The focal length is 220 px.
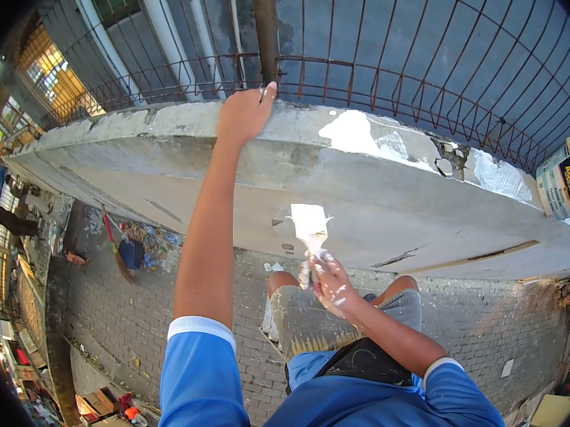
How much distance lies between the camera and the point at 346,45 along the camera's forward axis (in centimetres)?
79.5

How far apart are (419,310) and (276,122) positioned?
0.662m

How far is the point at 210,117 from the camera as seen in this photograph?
1.258 ft

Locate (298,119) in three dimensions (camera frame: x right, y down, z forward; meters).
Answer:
(0.022, -0.167, 0.366)

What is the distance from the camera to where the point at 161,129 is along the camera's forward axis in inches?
15.17

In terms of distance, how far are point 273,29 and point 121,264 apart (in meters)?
2.619

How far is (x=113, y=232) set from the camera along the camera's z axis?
2.175 m

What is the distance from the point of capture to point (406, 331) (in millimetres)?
318

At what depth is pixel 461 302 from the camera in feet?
5.447

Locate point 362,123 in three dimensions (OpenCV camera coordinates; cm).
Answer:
(13.6, -16.0, 34.9)

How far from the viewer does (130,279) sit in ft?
6.635

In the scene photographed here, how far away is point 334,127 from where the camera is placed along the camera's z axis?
35.7cm

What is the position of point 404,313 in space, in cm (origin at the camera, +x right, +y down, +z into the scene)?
(35.0, 29.6, 52.9)

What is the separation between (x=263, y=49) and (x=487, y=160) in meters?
0.676

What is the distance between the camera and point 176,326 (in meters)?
0.201
